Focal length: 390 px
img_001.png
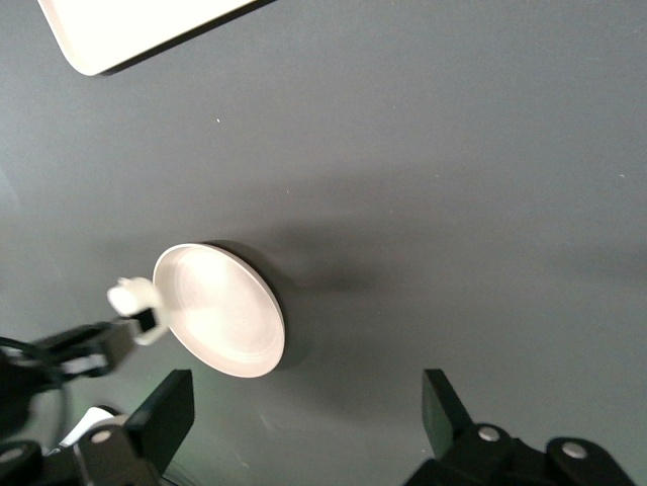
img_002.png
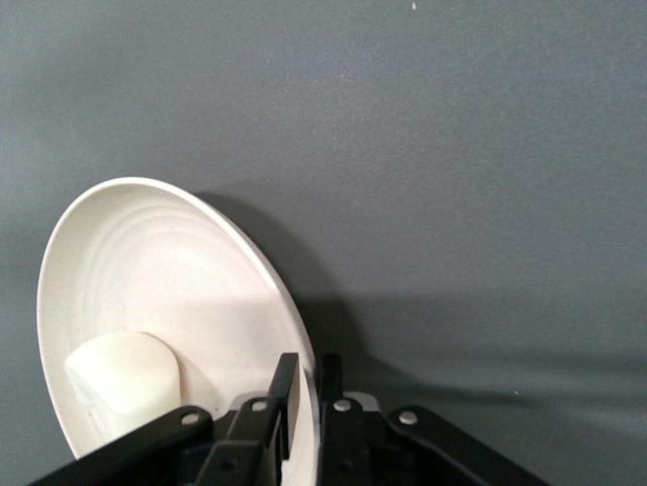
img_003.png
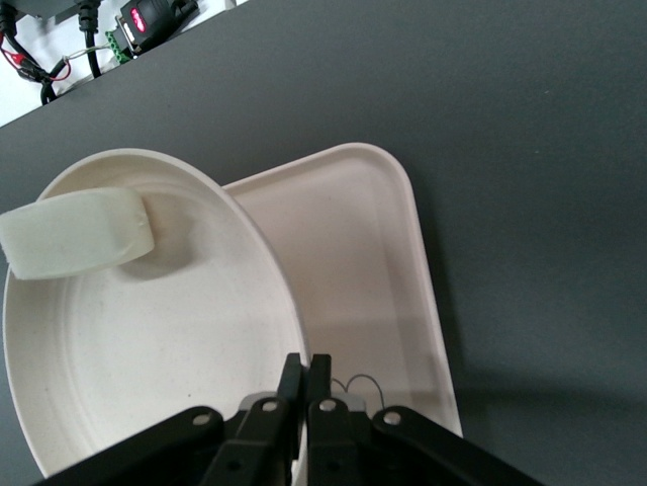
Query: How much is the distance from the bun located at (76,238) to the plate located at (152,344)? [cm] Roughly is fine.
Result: Approx. 7 cm
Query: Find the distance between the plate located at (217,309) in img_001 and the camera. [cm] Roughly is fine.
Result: Approx. 51 cm
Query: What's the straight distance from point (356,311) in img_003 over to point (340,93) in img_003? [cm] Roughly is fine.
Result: Approx. 13 cm
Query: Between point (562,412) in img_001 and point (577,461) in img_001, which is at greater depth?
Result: Point (562,412) in img_001
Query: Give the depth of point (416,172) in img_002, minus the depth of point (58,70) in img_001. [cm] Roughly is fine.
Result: -30 cm
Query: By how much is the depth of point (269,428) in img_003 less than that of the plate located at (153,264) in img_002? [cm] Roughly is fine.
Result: 10 cm
